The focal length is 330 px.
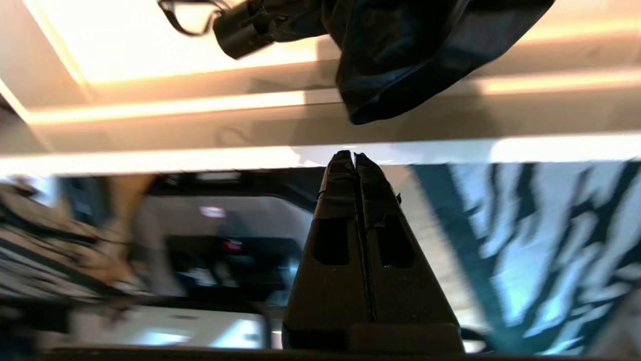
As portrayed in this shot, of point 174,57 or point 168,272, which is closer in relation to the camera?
point 174,57

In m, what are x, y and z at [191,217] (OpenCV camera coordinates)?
(-0.215, 0.062, 0.544)

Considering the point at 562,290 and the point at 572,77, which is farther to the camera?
the point at 562,290

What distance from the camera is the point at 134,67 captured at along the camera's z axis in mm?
317

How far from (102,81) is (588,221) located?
95.8 cm

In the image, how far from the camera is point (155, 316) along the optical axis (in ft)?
1.448

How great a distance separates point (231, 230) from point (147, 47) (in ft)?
1.071

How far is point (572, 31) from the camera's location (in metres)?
0.249

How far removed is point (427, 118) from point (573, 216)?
0.735 meters

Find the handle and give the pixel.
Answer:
[244,29]

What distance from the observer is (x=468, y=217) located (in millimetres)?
784

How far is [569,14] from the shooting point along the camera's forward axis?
24.1cm

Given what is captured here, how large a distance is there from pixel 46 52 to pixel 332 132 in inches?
12.04

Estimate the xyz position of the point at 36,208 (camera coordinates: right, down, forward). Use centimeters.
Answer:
(-81.1, 8.0, 93.0)

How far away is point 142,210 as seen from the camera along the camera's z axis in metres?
0.547

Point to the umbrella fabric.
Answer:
(412,42)

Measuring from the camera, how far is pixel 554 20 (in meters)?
0.244

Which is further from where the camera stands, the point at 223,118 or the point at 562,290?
the point at 562,290

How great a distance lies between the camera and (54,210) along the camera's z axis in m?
0.905
